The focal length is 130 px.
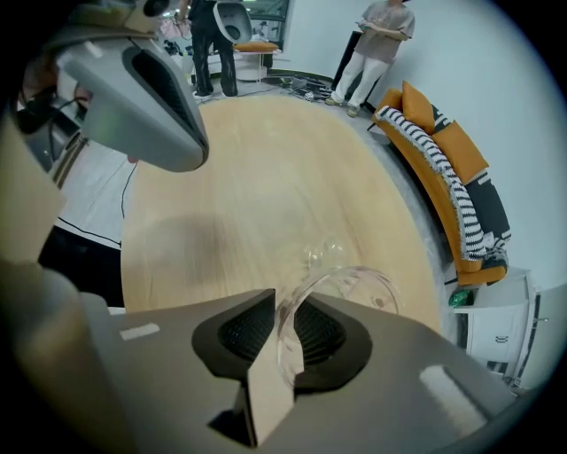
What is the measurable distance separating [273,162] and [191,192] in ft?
0.423

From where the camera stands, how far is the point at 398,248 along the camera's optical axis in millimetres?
177

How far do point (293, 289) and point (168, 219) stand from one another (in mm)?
184

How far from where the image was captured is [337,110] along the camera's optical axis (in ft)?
3.943

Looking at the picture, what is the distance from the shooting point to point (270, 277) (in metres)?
0.142

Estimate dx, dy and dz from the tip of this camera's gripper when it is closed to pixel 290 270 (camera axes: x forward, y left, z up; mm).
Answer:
(42, -11, 0)

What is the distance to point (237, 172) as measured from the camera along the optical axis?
0.600 ft

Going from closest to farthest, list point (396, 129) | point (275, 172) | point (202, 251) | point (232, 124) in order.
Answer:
point (202, 251)
point (275, 172)
point (232, 124)
point (396, 129)

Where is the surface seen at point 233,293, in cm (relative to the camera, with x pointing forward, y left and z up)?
(13.0, 5.8, -7.5)

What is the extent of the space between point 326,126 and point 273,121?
0.120 metres

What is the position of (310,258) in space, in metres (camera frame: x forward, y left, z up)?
(0.156, -0.029, -0.041)

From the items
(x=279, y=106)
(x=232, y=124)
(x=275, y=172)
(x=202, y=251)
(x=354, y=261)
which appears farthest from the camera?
(x=279, y=106)

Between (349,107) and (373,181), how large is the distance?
1.902 meters

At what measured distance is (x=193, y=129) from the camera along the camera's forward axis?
0.213 feet

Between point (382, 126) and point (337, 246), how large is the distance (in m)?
1.406

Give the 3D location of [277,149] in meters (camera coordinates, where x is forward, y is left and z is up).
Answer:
(0.209, 0.015, 0.127)

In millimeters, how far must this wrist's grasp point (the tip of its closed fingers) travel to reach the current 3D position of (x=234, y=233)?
84

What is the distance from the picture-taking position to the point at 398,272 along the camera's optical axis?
0.163m

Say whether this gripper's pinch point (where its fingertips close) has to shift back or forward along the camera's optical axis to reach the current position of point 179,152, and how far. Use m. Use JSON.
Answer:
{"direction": "back", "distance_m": 0.044}

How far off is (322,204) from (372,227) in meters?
0.086

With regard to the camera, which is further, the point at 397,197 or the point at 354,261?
the point at 397,197

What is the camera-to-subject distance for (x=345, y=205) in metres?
0.189

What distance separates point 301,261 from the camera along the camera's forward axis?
154mm

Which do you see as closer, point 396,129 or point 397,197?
point 397,197

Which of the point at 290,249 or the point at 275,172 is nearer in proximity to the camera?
the point at 290,249

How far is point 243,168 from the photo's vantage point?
18.7cm

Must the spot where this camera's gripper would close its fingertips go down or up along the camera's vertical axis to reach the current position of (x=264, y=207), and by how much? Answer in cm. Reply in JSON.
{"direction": "up", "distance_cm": 7.4}
